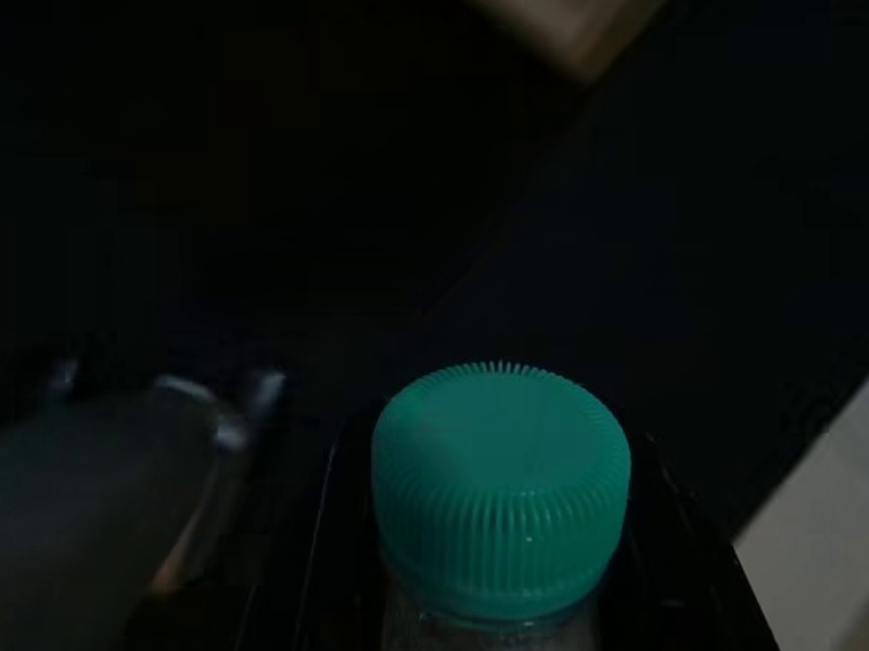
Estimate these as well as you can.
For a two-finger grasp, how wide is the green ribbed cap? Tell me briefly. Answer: Somewhere near 1.1in.
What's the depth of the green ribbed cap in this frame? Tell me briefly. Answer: Looks like 2.6in.
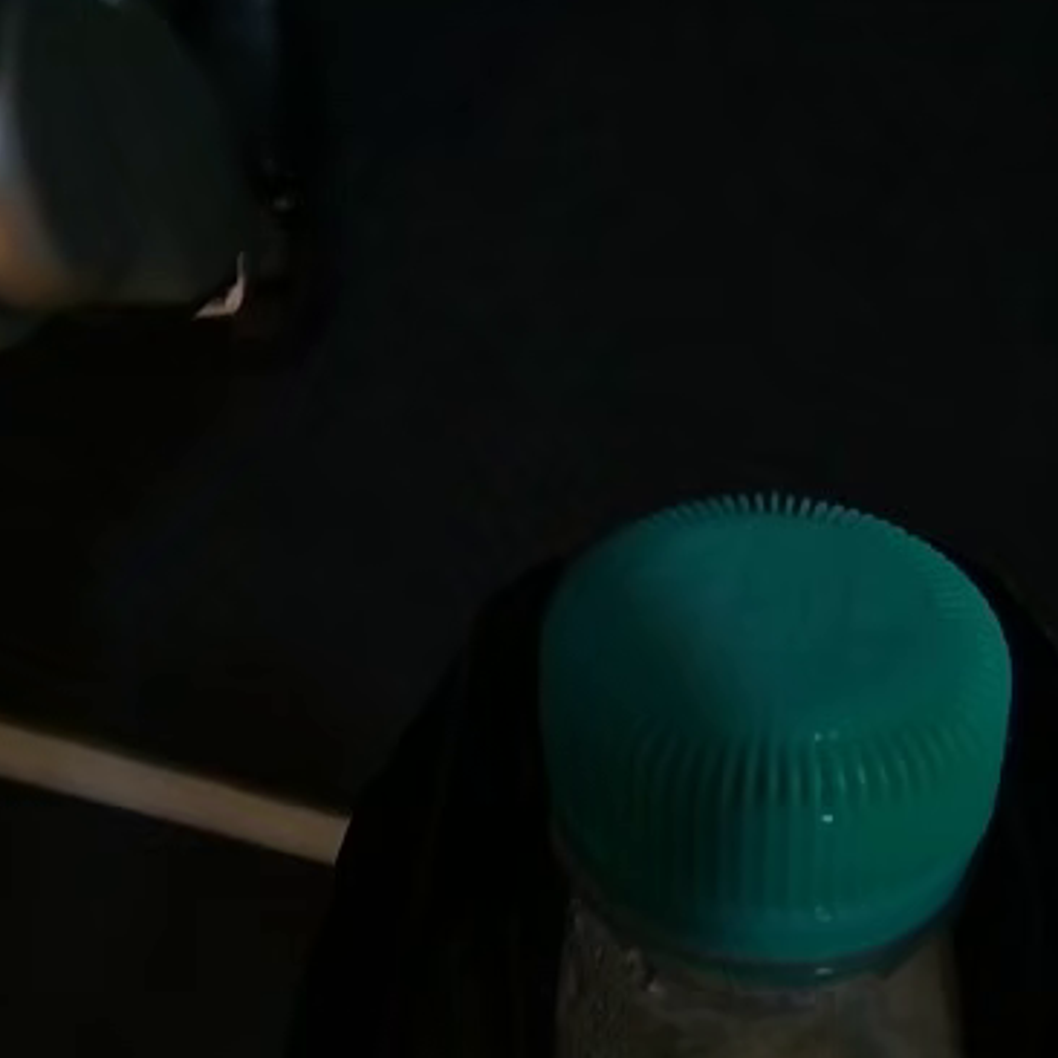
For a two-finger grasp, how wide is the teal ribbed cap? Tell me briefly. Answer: Somewhere near 1.1in.
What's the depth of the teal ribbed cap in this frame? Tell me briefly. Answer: Looks like 2.6in.
